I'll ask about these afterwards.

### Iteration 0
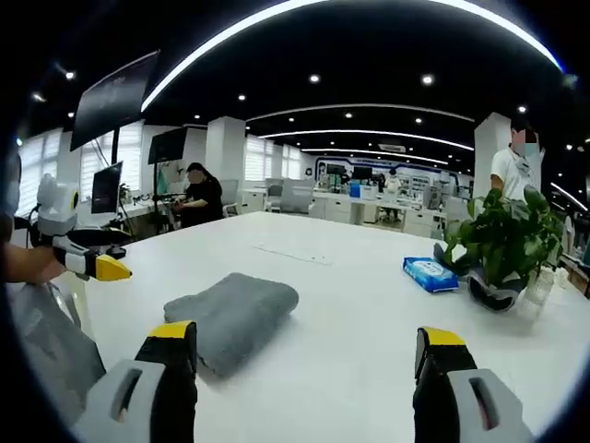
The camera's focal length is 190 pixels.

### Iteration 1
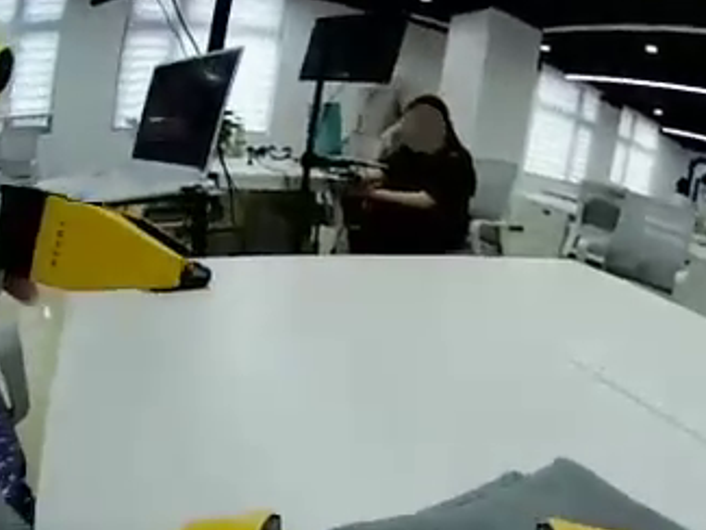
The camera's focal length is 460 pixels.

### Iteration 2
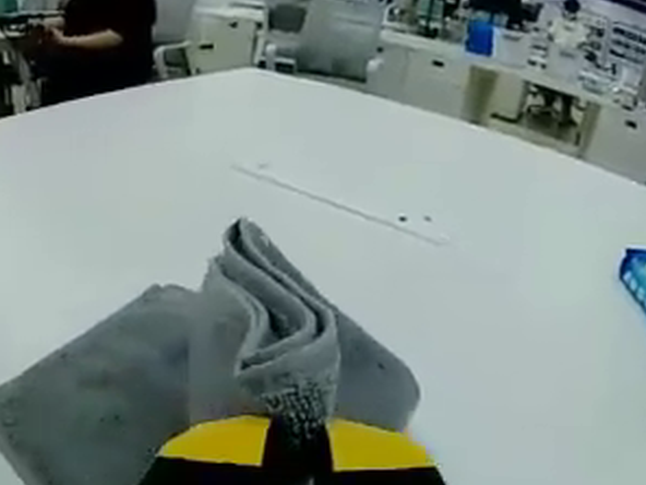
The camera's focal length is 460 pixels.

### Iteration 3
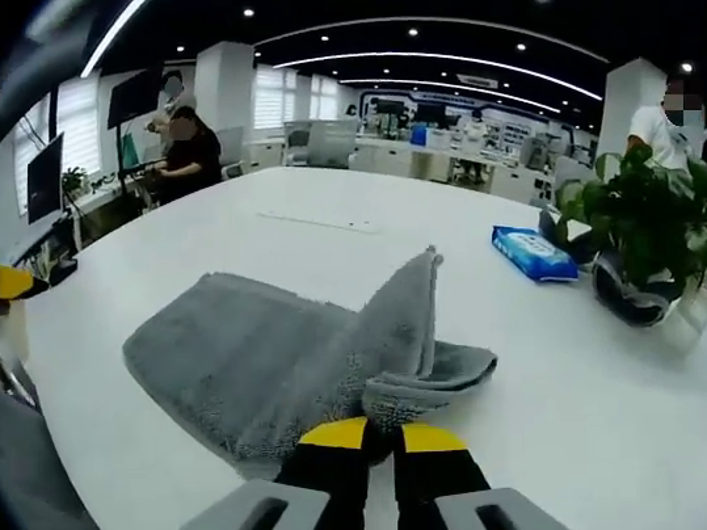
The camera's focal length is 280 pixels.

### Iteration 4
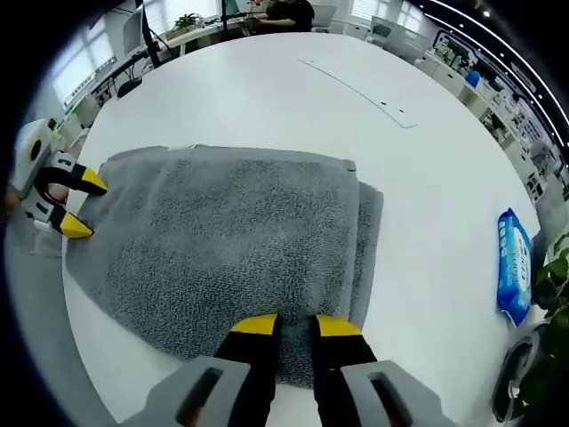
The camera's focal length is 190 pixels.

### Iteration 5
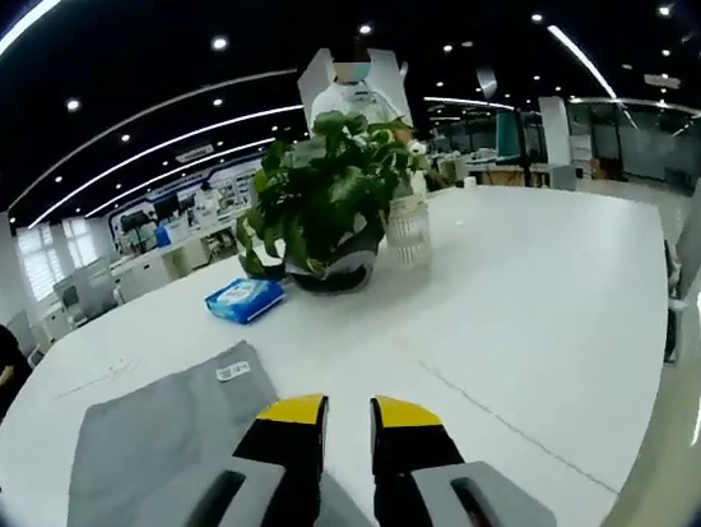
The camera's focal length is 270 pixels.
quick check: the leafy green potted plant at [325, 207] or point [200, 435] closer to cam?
Point [200, 435]

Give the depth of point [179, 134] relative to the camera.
~3.78 m

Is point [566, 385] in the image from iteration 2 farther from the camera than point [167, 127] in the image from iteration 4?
Yes

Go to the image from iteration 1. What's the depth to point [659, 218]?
~2.09 m

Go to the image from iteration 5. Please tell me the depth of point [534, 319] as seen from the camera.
~0.28 m

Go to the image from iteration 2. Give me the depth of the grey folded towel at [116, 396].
~0.24 m

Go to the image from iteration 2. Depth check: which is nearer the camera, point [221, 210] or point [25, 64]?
Point [221, 210]

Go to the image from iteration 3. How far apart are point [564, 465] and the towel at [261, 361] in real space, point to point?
~0.28 m

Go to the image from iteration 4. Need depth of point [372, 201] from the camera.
~0.14 m

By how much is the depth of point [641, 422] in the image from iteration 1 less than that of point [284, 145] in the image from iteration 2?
0.31 m

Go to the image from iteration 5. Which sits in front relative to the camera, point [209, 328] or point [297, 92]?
Point [209, 328]

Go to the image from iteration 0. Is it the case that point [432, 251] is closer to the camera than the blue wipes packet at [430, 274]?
No

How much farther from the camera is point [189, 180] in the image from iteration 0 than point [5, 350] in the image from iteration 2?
1.66 m

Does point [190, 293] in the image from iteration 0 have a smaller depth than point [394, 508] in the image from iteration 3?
No

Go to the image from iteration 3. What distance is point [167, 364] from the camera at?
~0.22 m

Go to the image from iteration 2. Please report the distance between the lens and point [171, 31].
~2.10 m

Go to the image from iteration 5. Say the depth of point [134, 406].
~0.27 m

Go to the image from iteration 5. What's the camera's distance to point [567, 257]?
~0.40 m

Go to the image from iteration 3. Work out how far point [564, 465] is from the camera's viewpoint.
~0.13 m

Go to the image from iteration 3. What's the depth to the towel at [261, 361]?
~0.23 m

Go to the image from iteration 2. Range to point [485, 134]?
~0.95 m

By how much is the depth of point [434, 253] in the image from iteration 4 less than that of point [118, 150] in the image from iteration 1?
3.48 m

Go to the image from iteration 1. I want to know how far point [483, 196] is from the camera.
~2.33 m

